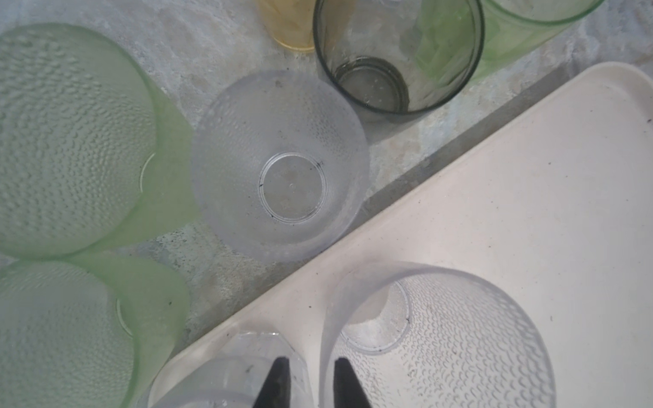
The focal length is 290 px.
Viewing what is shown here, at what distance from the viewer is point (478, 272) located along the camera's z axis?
0.650 feet

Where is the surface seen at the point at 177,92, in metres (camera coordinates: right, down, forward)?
(-0.104, -0.072, 0.198)

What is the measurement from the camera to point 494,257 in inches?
7.84

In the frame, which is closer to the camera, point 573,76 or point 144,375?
point 144,375

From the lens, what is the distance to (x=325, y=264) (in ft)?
0.625

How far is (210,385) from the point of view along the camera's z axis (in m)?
0.103

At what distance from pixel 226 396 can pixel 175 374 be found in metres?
0.109

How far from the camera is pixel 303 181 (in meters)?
0.198

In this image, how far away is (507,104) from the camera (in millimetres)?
209

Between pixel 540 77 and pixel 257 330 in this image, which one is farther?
pixel 540 77

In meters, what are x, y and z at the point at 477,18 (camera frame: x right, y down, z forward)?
(0.065, -0.075, 0.128)

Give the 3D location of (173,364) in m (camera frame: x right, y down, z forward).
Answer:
(-0.096, 0.094, 0.177)

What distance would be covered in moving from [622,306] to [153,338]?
0.285 meters

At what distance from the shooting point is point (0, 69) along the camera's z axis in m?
0.096

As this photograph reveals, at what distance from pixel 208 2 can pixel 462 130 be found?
0.198m

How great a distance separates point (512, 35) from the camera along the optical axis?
137mm

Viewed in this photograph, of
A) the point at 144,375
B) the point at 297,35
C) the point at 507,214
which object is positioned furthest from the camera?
the point at 507,214

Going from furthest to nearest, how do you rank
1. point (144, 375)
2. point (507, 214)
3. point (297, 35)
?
point (507, 214) → point (297, 35) → point (144, 375)

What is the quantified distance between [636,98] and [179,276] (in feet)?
1.081

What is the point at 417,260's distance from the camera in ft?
0.643

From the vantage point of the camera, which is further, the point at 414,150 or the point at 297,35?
the point at 414,150

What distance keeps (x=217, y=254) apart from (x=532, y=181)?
0.719 feet

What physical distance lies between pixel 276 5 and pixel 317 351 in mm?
192
